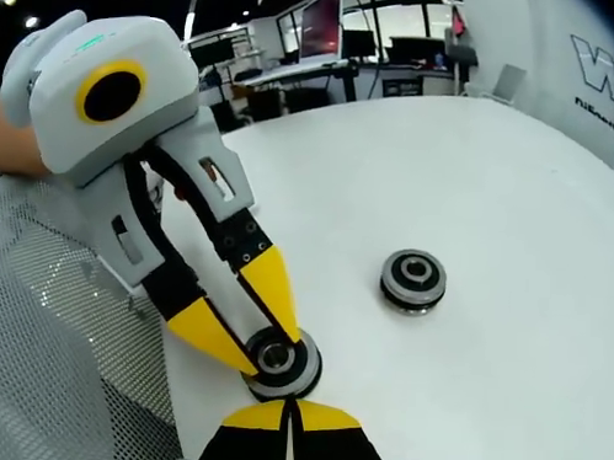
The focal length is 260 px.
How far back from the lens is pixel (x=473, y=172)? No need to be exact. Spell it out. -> twenty-eight centimetres
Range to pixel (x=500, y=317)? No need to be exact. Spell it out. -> thirteen centimetres
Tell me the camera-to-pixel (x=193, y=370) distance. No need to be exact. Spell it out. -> thirteen centimetres
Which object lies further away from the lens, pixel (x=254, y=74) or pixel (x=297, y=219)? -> pixel (x=254, y=74)
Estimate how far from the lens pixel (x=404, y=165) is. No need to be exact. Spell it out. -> thirty centimetres
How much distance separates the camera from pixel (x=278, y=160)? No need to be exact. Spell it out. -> thirty-six centimetres
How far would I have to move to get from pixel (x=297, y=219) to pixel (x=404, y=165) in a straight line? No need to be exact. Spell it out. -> sixteen centimetres
